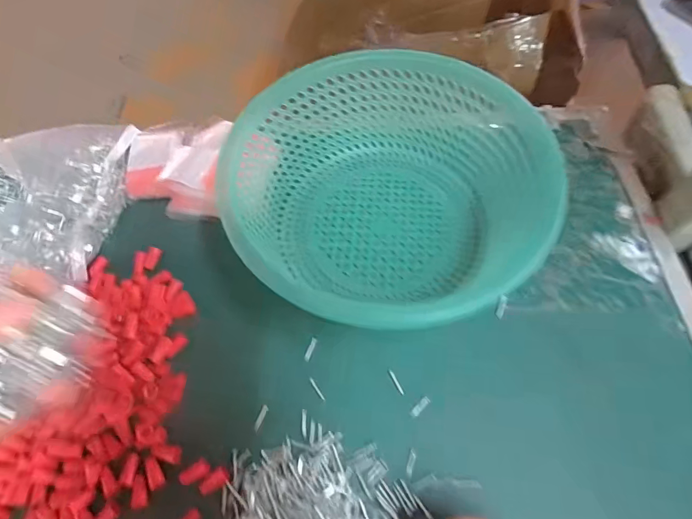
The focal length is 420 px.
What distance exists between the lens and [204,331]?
15.06 inches

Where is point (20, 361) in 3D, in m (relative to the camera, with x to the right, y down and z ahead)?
(-0.175, 0.055, 0.221)

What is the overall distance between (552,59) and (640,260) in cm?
59.9

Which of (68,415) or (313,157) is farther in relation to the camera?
(313,157)

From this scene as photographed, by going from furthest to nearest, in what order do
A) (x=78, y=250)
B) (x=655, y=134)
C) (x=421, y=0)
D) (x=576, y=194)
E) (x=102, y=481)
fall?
(x=421, y=0), (x=655, y=134), (x=576, y=194), (x=78, y=250), (x=102, y=481)

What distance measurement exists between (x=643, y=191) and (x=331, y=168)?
331 millimetres

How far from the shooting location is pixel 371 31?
116.4 cm

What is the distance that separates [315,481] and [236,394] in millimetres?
97

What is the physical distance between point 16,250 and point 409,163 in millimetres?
408

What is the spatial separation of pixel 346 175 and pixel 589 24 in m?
0.855

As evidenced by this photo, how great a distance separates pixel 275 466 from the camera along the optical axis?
325 millimetres

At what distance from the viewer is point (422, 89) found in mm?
419

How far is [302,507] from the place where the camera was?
30.5 centimetres

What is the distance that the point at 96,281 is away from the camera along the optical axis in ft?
1.334

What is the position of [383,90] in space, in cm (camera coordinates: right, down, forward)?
(3.8, -17.4, 42.7)

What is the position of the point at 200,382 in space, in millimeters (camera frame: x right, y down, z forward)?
(-128, 107, 363)

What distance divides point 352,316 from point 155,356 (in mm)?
192

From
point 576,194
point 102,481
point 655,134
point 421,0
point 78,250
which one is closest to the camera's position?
point 102,481

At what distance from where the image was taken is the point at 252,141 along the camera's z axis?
37.3 cm

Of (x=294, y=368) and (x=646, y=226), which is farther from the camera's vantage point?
(x=646, y=226)

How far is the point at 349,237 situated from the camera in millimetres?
424

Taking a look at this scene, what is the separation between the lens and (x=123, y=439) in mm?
341

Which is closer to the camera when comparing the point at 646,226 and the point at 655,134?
the point at 646,226
